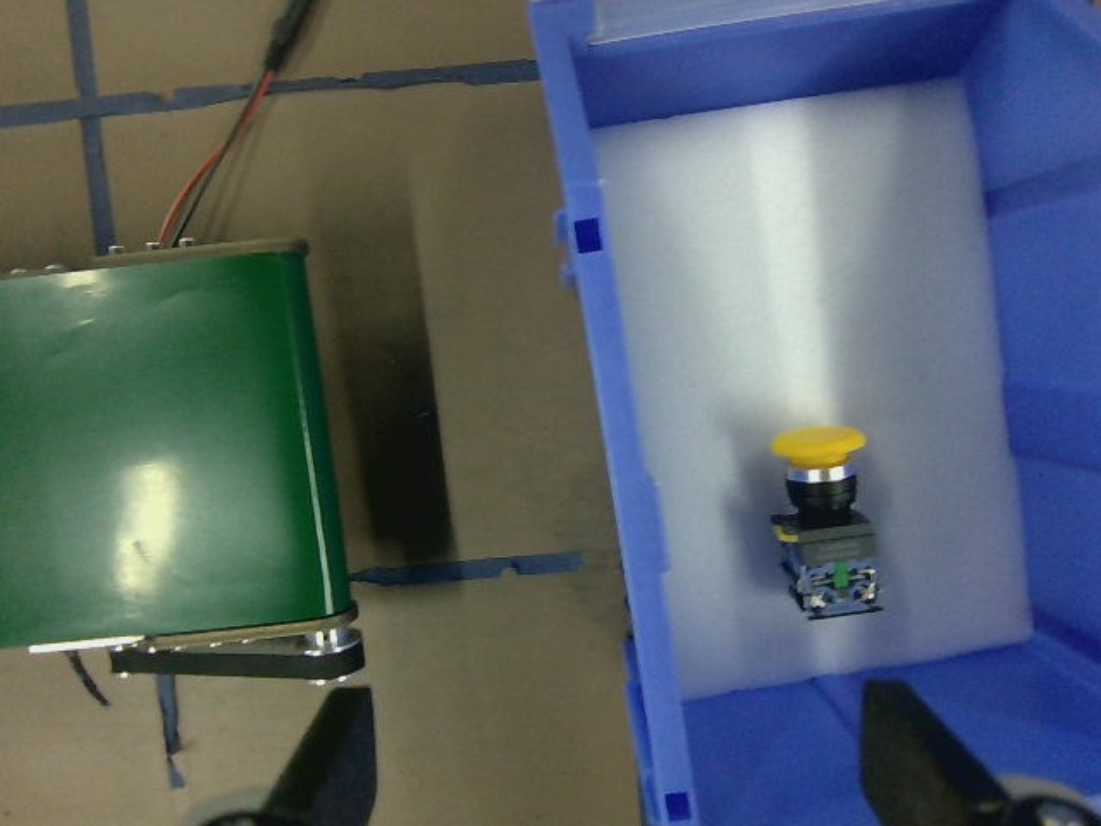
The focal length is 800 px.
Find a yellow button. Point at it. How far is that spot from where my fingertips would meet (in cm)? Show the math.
Where the fingertips would meet: at (612, 701), depth ≈ 16.0 cm
Yellow button: at (812, 448), depth ≈ 34.5 cm
Ahead = object depth - fingertip depth = 34.5 - 16.0 = 18.5 cm
Right of the fingertips ≈ 10.0 cm
Down from the fingertips ≈ -4.2 cm
Total distance = sqrt(ahead^2 + right^2 + down^2) = sqrt(18.5^2 + 10.0^2 + (-4.2)^2) = 21.4 cm
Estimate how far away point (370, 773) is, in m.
0.144
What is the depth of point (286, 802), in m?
0.110
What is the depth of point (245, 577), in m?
0.327
